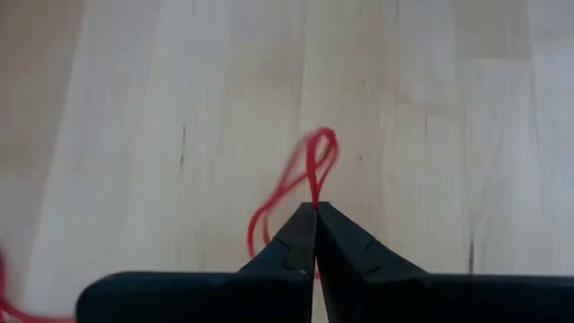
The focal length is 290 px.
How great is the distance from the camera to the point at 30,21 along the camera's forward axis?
0.583 feet

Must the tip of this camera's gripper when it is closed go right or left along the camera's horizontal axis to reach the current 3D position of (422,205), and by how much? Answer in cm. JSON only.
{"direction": "right", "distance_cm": 6.5}

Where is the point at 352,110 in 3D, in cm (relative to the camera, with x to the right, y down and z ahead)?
(3.7, -3.2, 17.1)

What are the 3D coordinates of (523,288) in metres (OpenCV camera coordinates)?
(0.028, 0.015, 0.035)

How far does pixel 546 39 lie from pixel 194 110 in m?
0.222

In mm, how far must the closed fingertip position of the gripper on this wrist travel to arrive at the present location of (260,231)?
58

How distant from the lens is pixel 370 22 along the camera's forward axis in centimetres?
18.0

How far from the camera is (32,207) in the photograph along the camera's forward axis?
0.159 metres

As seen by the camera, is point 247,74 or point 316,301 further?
point 247,74

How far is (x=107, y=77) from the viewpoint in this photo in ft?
0.566

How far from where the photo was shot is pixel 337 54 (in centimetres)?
17.6

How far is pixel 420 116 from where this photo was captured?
171 mm

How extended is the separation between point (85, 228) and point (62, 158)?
0.141 ft

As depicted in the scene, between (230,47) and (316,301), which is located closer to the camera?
(316,301)

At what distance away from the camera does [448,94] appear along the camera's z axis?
0.567 ft

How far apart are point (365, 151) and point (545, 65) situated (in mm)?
126

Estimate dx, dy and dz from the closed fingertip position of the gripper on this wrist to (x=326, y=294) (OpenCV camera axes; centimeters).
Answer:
(0.1, 2.0, -2.3)

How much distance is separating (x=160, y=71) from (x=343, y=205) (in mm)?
133

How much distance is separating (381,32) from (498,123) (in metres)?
0.088

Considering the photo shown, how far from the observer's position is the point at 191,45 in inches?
6.95

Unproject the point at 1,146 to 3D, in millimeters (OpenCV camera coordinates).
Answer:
(-165, -10, 165)

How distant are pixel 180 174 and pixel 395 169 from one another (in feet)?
0.400

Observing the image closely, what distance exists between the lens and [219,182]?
16.3cm

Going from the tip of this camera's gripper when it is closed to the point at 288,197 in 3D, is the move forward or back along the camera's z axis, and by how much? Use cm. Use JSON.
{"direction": "forward", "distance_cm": 5.2}
